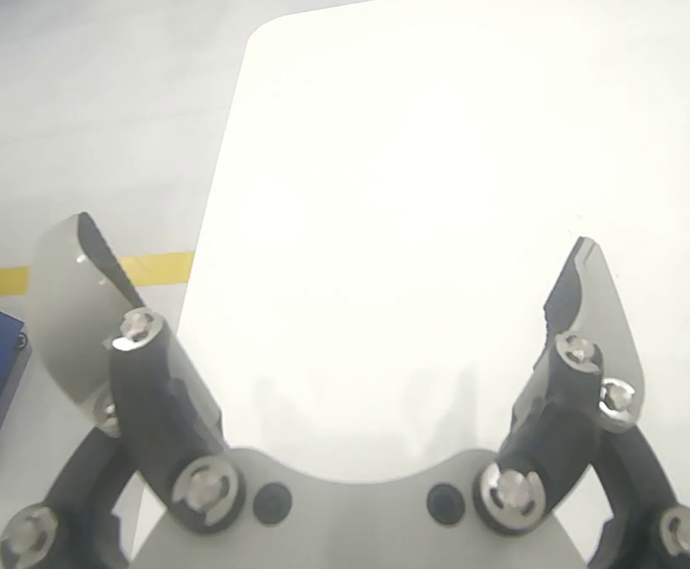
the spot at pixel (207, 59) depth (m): 1.67
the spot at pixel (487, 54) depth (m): 0.39
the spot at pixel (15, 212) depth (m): 1.49
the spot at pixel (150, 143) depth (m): 1.50
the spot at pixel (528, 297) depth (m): 0.27
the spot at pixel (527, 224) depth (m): 0.30
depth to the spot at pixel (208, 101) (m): 1.54
